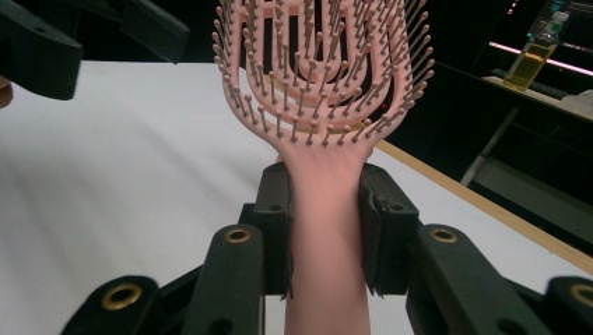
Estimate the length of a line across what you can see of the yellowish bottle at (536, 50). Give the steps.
True size: about 8.1 cm
Endpoints: (526, 43), (547, 57)
Apparent size = sqrt((547 - 526)^2 + (57 - 43)^2) = 25 px
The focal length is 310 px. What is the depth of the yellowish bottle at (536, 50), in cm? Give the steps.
Distance = focal length * true size / apparent size = 310 * 8.1 / 25 = 100.4 cm
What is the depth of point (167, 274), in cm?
19.3
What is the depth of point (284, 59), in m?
0.091
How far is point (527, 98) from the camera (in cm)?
92.5
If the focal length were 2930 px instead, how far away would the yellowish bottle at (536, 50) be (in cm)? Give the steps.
Distance = focal length * true size / apparent size = 2930 * 8.1 / 25 = 949.3 cm
